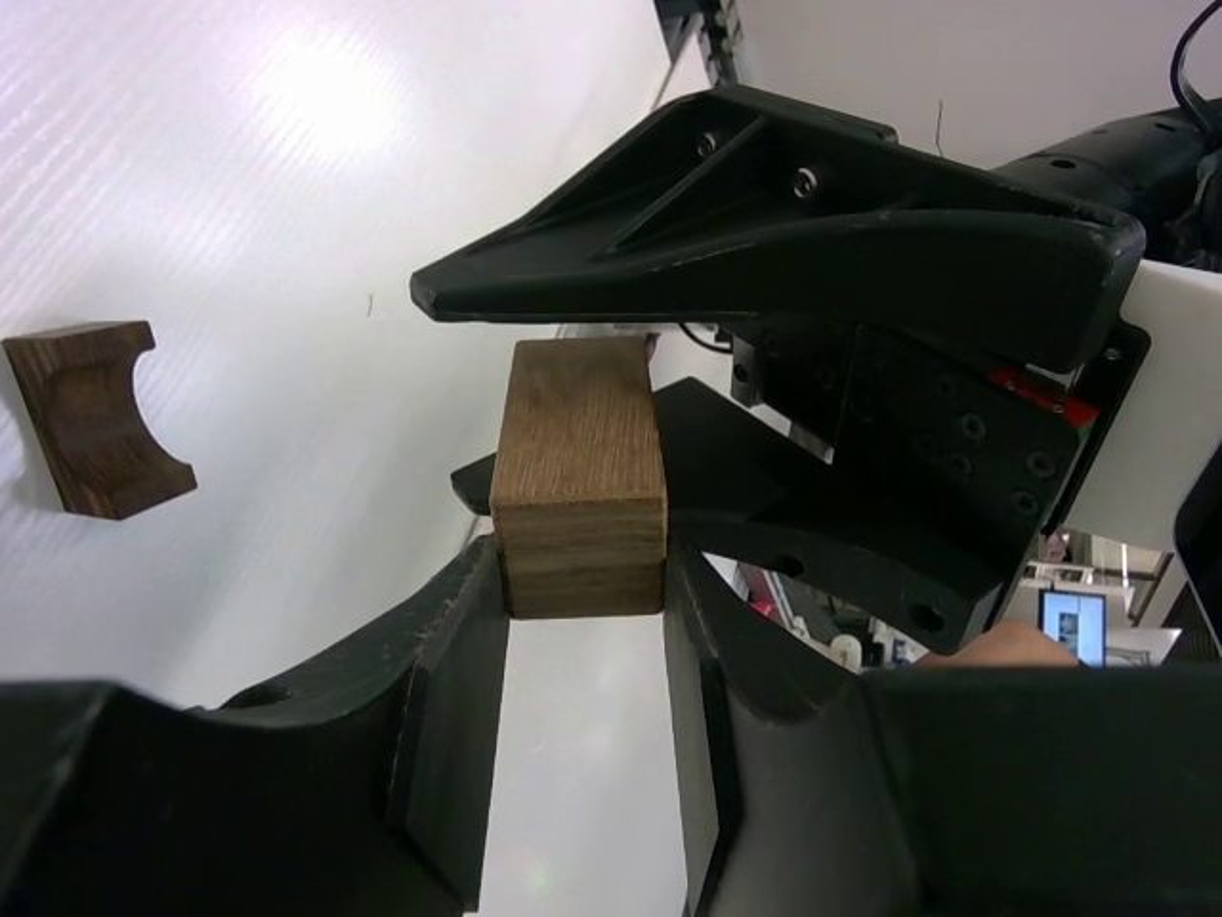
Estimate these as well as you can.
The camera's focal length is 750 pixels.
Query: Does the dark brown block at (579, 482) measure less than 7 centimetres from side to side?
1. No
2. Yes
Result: 2
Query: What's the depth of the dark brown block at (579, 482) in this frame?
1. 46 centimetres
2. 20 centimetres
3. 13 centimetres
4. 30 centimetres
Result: 3
